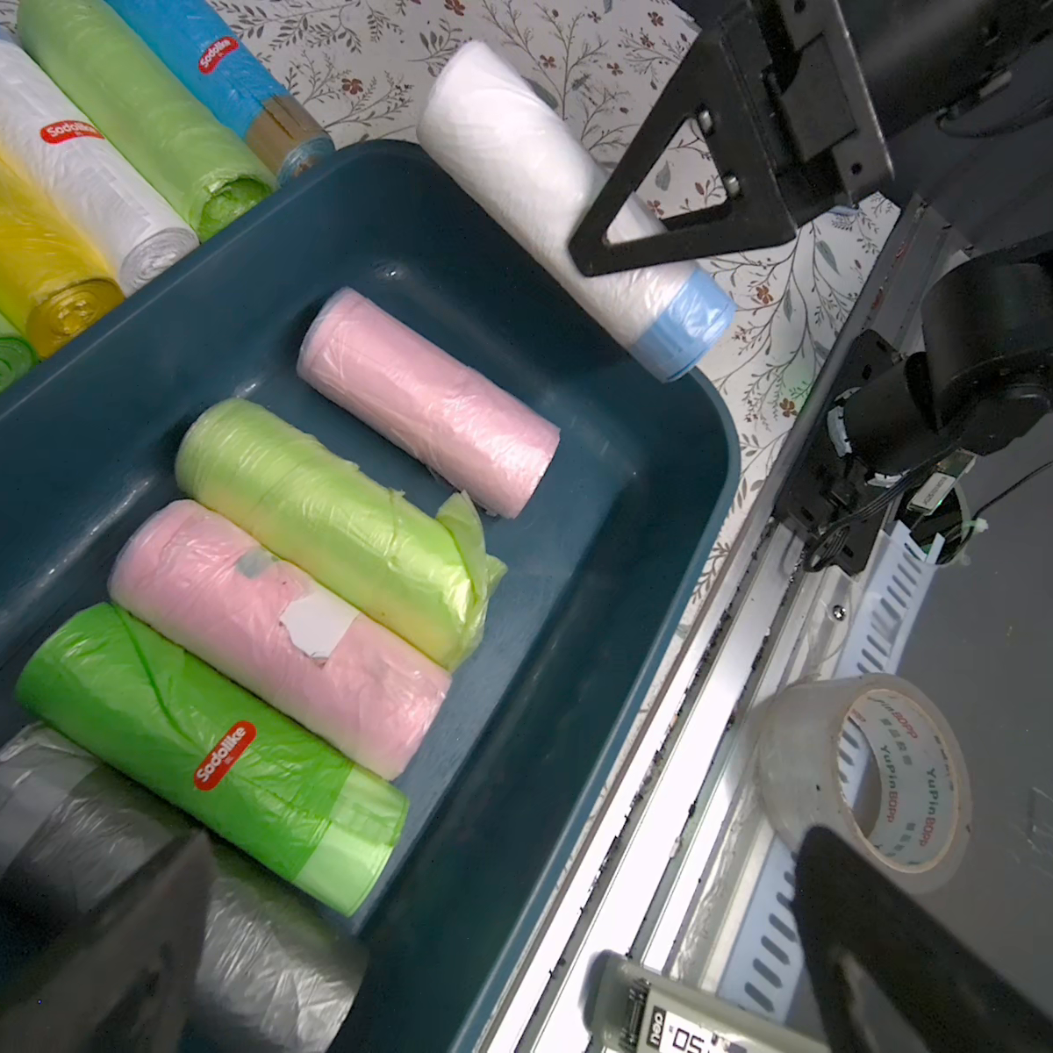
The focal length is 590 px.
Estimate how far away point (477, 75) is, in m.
0.23
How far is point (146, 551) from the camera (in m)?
0.22
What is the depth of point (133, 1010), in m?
0.08
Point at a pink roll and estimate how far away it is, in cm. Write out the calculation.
Position in the image: (379, 370)
Edge pixels: (313, 321), (539, 480)
Span in pixels = √((539 − 313)² + (480 − 321)²) = 276 px
Physical span ≈ 13.0 cm
Distance = focal length × physical span ÷ span in pixels = 590 × 13.0 ÷ 276 = 27.8 cm
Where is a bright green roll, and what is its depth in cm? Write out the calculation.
Position in the image: (110, 682)
Edge pixels: (46, 641), (385, 863)
Span in pixels = √((385 − 46)² + (863 − 641)²) = 405 px
Physical span ≈ 14.2 cm
Distance = focal length × physical span ÷ span in pixels = 590 × 14.2 ÷ 405 = 20.7 cm
